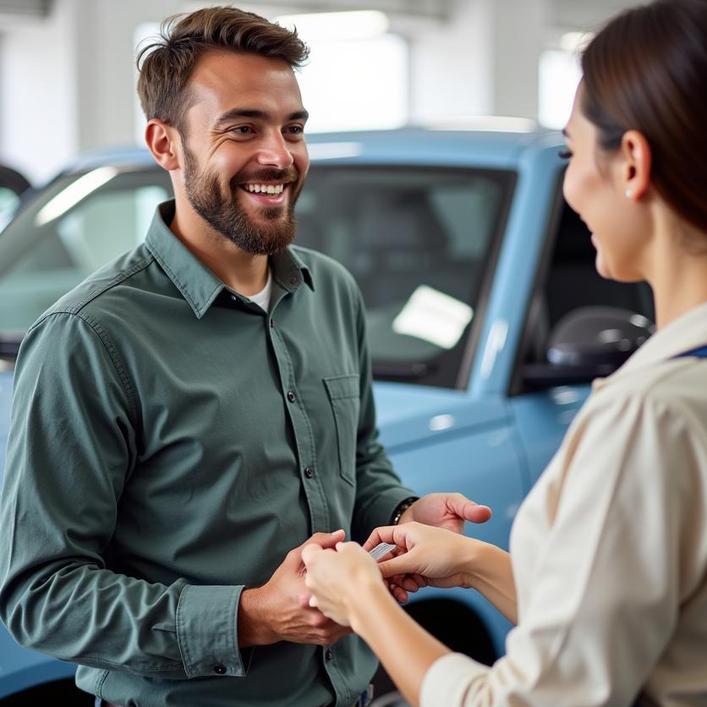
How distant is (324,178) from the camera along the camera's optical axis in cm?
346

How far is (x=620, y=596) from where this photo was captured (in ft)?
3.82

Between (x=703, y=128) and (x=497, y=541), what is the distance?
5.37 ft

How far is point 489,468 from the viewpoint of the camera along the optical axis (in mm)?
2788

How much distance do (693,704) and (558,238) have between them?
2.92m

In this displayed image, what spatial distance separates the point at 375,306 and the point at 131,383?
1.63 meters

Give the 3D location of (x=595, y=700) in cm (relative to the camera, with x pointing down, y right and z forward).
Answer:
(32, 22, 118)

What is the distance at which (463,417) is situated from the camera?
2823 mm

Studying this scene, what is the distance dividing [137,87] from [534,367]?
1.28 meters

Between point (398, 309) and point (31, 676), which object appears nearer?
point (31, 676)

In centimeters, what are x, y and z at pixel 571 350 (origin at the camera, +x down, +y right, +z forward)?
(-1, 50, 295)

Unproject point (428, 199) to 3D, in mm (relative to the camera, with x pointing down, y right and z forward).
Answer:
(-408, 198, 3381)

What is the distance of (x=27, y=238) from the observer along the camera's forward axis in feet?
11.5

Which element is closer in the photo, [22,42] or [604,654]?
[604,654]

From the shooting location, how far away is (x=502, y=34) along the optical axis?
48.0ft

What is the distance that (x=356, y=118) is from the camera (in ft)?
49.0

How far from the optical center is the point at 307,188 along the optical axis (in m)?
3.48

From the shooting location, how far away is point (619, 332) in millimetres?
3012

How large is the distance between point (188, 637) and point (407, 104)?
45.5 feet

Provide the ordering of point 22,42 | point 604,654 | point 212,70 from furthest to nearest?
point 22,42 > point 212,70 > point 604,654

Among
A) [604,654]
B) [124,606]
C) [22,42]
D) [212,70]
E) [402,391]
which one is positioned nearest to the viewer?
[604,654]

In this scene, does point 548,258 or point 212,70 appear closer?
point 212,70

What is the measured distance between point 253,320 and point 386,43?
13.6 m
